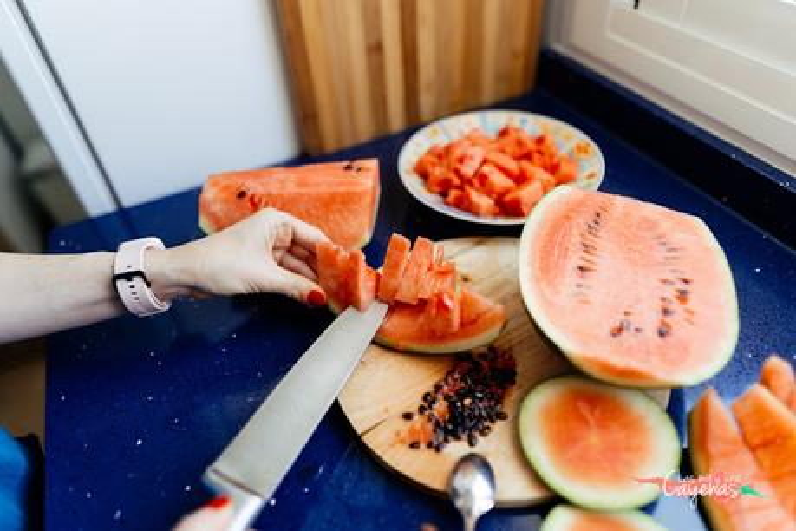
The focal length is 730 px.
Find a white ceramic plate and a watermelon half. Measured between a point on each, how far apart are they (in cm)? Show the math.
White ceramic plate: at (491, 129), depth ~ 87.2 cm
Watermelon half: at (628, 288), depth ~ 59.5 cm
Offset across the image ~ 19.7 cm
Depth offset = 87.2 - 59.5 = 27.7 cm
Total distance = sqrt(offset across the image**2 + depth offset**2) = sqrt(19.7**2 + 27.7**2) = 34.0 cm
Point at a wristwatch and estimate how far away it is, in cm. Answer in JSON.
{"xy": [136, 278], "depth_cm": 64.7}
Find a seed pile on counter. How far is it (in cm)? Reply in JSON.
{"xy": [463, 401], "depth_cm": 59.5}
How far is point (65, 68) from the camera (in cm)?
74.4
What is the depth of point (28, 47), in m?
0.725
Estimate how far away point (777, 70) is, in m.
0.684
